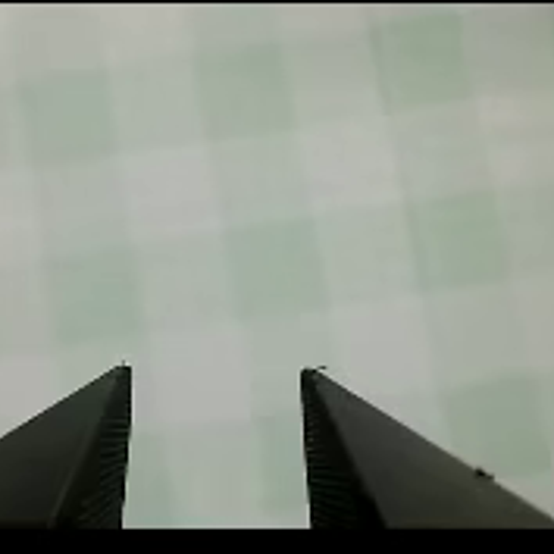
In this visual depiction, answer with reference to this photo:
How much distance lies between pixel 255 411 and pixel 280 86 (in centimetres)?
14.1

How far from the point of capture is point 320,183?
1.072 ft

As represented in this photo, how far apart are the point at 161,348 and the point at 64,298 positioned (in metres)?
0.05

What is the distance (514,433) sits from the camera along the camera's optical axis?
31.9cm

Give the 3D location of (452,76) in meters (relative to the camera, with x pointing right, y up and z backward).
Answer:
(0.076, 0.087, -0.333)

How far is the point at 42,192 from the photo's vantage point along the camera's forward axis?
321 millimetres

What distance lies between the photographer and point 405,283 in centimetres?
32.4

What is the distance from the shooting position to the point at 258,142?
32.7 cm

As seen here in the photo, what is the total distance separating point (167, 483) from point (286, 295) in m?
0.09

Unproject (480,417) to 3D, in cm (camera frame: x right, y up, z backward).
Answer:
(8.4, -5.9, -31.9)

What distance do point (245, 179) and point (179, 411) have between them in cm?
10.3

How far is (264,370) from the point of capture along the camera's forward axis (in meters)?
0.32

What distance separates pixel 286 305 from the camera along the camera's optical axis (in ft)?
1.05

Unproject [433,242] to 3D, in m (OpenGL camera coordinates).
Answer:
(0.067, 0.015, -0.326)

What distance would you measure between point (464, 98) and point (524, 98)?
0.084 feet

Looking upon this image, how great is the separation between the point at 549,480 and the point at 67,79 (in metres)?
0.27

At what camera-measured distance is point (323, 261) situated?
1.062 feet

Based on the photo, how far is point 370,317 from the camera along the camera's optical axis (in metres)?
0.32
